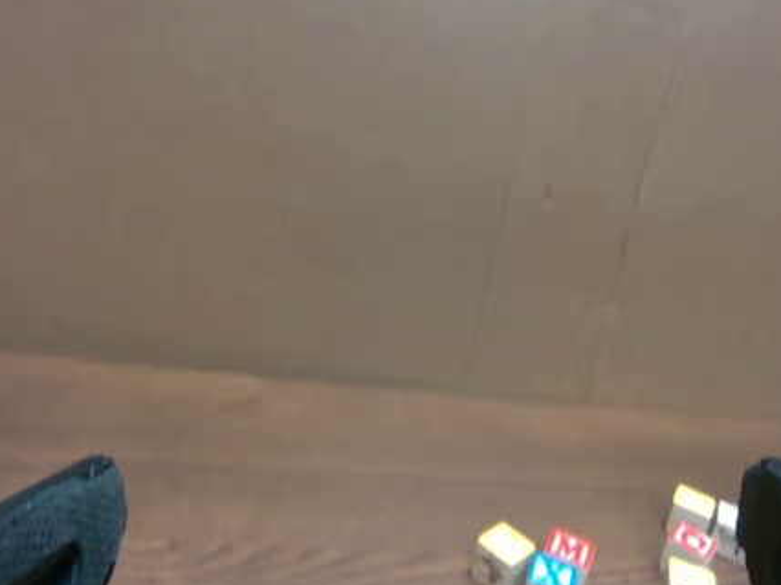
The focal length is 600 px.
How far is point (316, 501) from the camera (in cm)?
45.6
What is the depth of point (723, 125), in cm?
62.2
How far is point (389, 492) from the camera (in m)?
0.48
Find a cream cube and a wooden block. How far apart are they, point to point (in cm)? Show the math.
Cream cube: pixel (693, 507), depth ≈ 47.5 cm
Wooden block: pixel (503, 552), depth ≈ 39.2 cm
Gap in the image plane ≈ 16.4 cm
Depth gap = 47.5 − 39.2 = 8.3 cm
Straight-line distance = √(gap in the image plane² + depth gap²) = √(16.4² + 8.3²) = 18.4 cm
